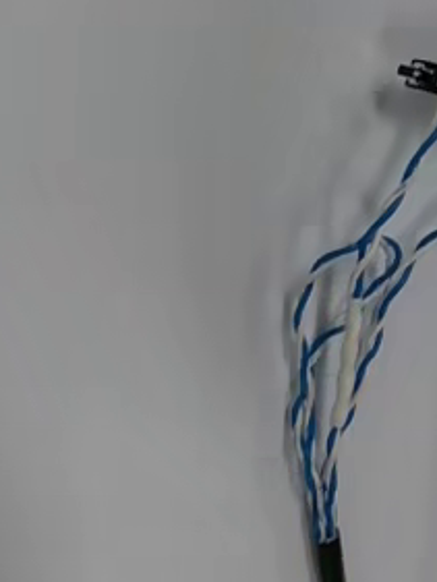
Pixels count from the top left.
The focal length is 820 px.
How far is point 305,38 from me, looking through this camera? Round it. Use a full sentence.

The scene depth at point 305,38 is 14 centimeters.

distance from camera to point 253,139? Round it. Use a full sentence.

From where the picture was taken, point 253,139 is about 14 centimeters away.

Estimate depth: point 313,117. Round it. Use a full sentence.

Along the camera's viewing axis, point 313,117 is 14 centimeters out.

Point 415,139 — depth? Round it. Use a full sentence.

The depth of point 415,139 is 15 centimeters.

What is the depth value of point 175,390? Round it. Use a full sentence.

The z-distance from the camera to point 175,390 is 15 centimeters.

